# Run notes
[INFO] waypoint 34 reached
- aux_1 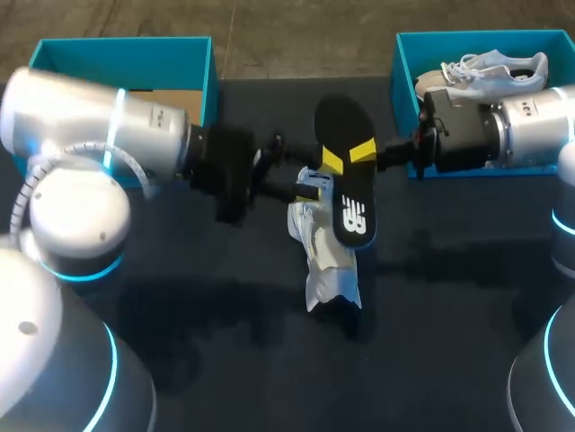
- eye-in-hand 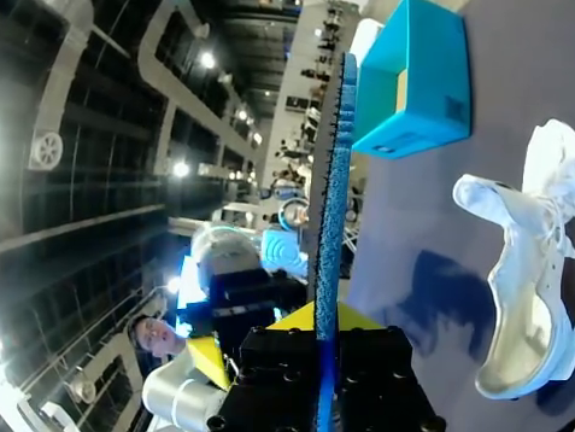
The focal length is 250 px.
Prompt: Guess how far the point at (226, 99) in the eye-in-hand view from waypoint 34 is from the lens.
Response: 7.30 metres

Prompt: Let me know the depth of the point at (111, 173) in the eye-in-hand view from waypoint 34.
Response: 4.66 metres

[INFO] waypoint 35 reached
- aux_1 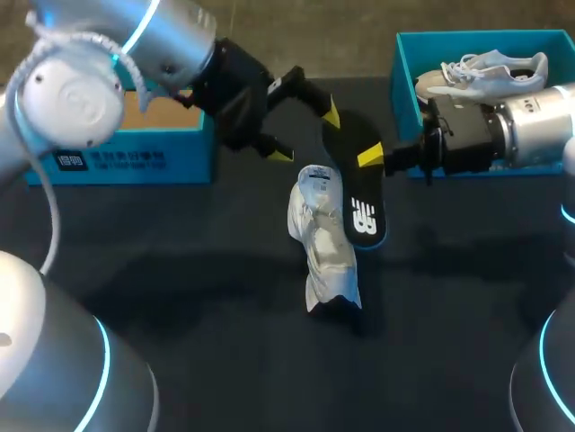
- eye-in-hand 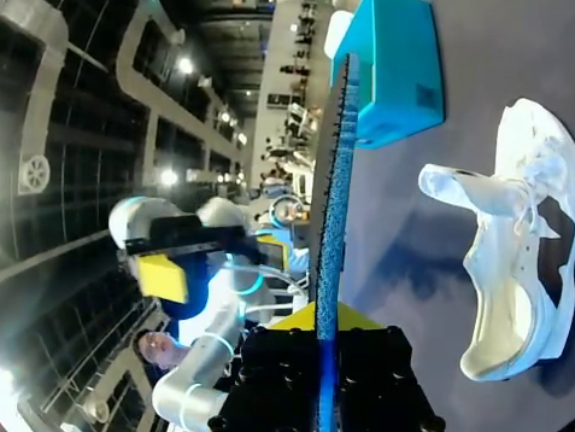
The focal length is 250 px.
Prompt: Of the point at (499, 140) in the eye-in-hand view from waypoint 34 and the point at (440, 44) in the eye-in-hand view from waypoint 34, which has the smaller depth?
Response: the point at (499, 140) in the eye-in-hand view from waypoint 34

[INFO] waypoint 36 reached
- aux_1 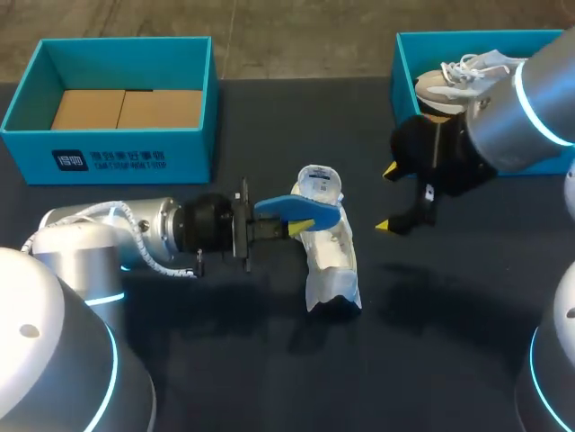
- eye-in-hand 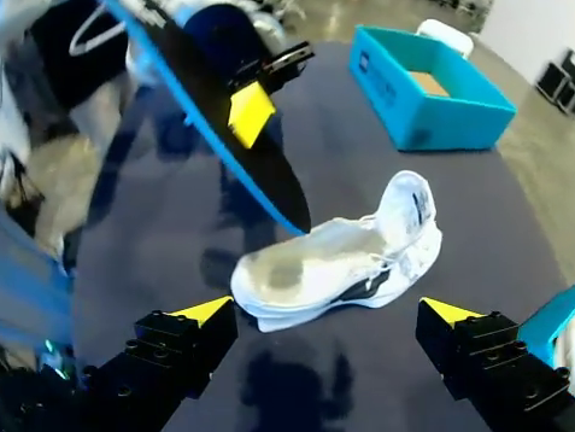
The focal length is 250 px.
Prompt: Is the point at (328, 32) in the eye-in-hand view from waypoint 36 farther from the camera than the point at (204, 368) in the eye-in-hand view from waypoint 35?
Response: yes

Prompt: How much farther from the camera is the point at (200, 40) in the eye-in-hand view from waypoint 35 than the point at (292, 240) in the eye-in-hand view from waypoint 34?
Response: 3.12 metres

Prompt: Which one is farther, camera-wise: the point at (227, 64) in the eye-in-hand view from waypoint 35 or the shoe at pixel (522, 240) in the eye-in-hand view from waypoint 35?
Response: the point at (227, 64) in the eye-in-hand view from waypoint 35

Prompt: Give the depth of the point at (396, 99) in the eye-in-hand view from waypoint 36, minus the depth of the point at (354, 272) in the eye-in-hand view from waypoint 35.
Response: -0.43 metres

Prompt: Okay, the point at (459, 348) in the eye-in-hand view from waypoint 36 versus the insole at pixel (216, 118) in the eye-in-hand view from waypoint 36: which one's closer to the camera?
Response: the point at (459, 348) in the eye-in-hand view from waypoint 36

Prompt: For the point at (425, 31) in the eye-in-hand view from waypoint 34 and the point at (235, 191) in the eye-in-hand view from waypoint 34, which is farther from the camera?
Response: the point at (235, 191) in the eye-in-hand view from waypoint 34

